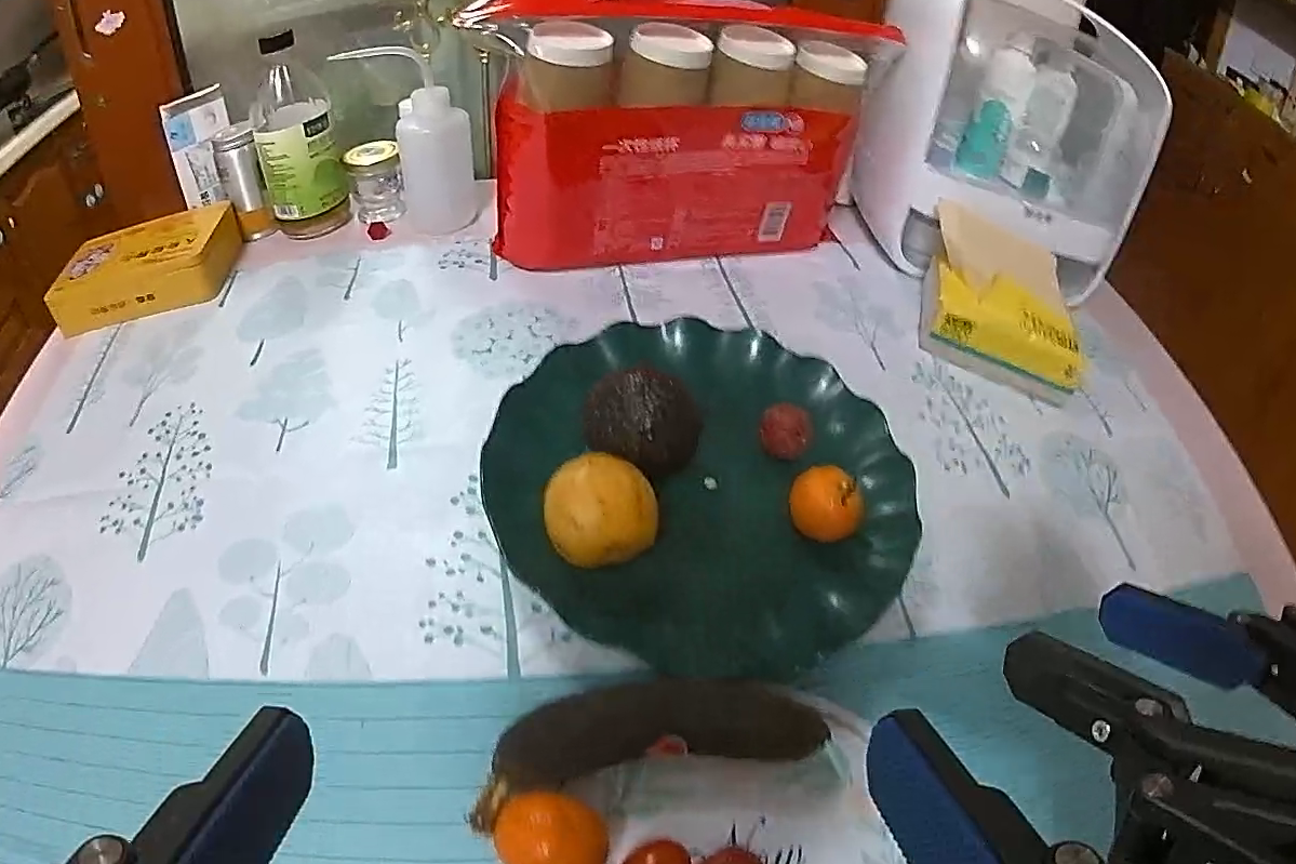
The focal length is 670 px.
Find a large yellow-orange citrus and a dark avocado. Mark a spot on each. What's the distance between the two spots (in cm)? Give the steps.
Large yellow-orange citrus: pixel (600, 510), depth: about 30.3 cm
Dark avocado: pixel (641, 422), depth: about 32.7 cm
Gap in the image plane: about 4.9 cm
Depth gap = 32.7 - 30.3 = 2.4 cm
Total distance = sqrt(gap in the image plane^2 + depth gap^2) = sqrt(4.9^2 + 2.4^2) = 5.5 cm
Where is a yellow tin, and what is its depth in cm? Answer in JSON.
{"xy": [146, 267], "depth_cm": 44.3}
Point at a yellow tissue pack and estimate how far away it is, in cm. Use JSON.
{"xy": [1009, 319], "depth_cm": 40.4}
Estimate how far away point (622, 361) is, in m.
0.41
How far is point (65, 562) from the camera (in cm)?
33.2
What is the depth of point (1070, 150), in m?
0.40
